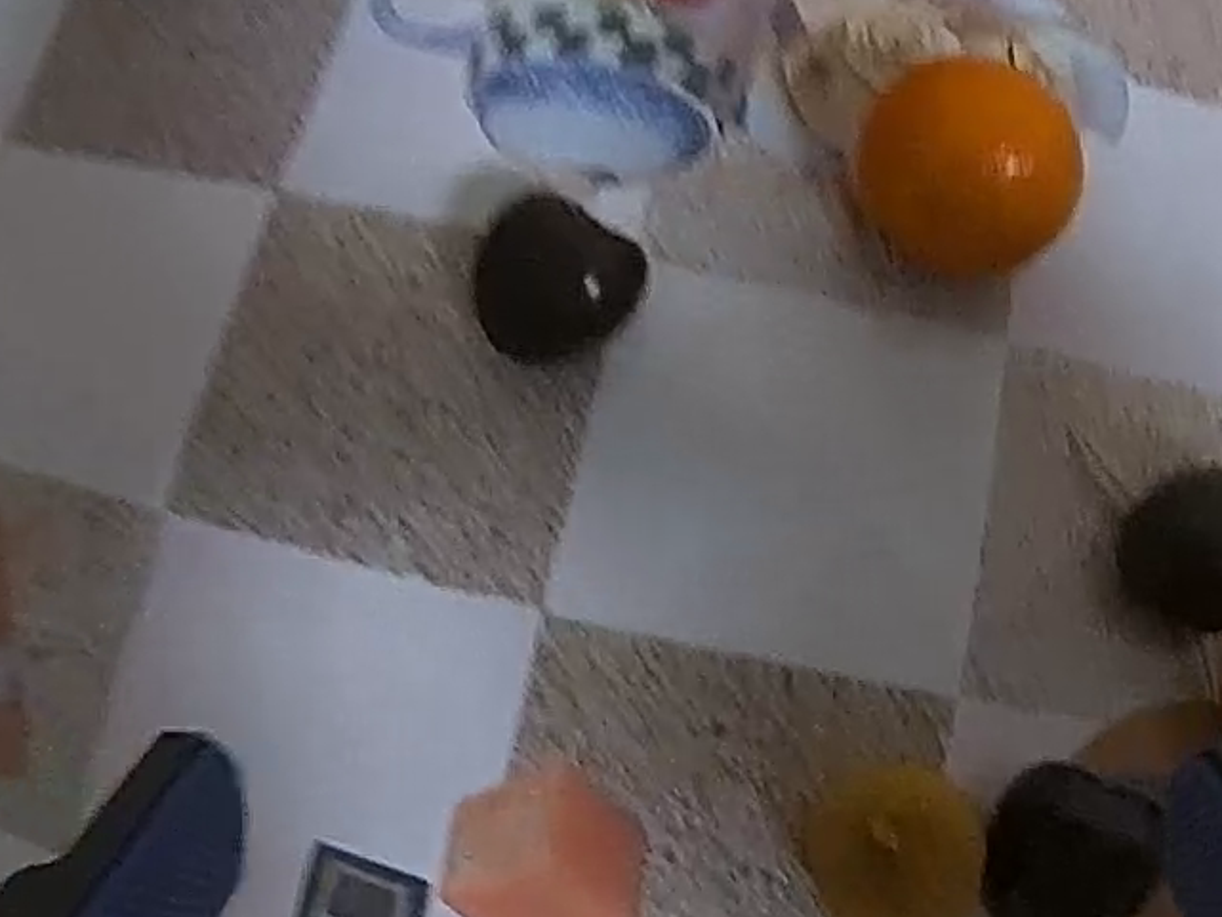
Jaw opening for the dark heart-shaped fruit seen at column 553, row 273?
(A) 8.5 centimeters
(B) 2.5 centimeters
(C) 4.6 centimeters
B
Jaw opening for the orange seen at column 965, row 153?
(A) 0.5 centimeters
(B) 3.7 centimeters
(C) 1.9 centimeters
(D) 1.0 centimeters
B
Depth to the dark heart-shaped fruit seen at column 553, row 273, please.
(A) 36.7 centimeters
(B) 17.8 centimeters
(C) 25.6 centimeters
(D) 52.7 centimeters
B
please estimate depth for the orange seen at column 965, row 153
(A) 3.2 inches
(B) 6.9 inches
B
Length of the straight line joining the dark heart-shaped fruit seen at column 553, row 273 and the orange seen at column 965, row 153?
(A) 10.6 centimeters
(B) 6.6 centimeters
B
